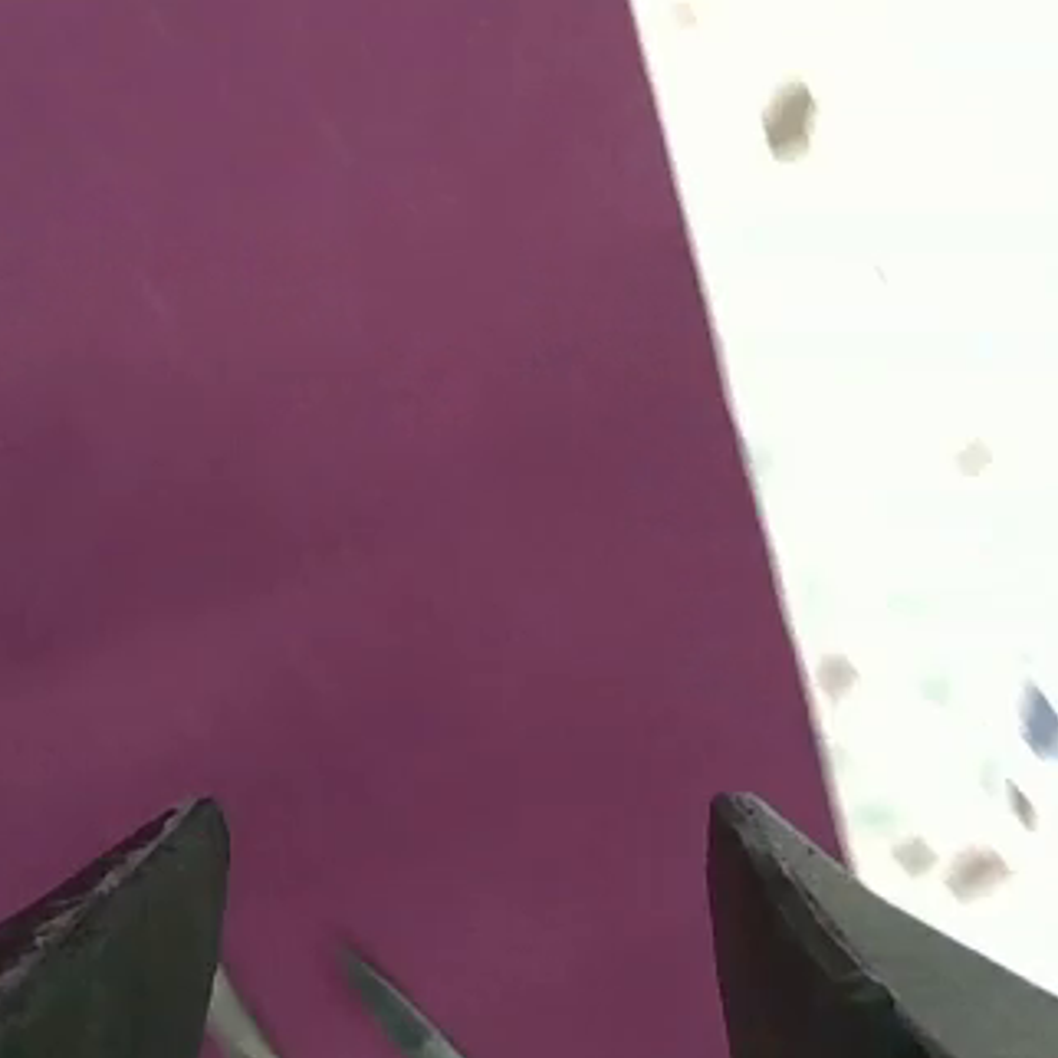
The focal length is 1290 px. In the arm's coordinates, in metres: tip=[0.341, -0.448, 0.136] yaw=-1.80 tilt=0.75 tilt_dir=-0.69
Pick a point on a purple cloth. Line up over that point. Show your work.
Purple cloth: pixel (93, 340)
Going straight down, the gripper lands at: (263, 620)
Offset right in the picture ≈ -0.029 m
Offset up in the picture ≈ 0.055 m
Picture right, in the arm's axes = (cos(yaw), sin(yaw)) = (cos(-1.80), sin(-1.80)) = (-0.227, -0.974)
Picture up, in the arm's axes = (-sin(yaw), cos(yaw)) = (0.974, -0.227)
Move = offset right × picture right + offset up × picture up = -0.029 × (-0.227, -0.974) + 0.055 × (0.974, -0.227) = (0.060, 0.016) m
Target = tip + move = (0.341, -0.448) + (0.060, 0.016) = (0.401, -0.432) m
Length of the move = √(0.060² + 0.016²) = 0.062 m
Lined up already (within 0.02 m)? 0.062 ≥ 0.02, so no
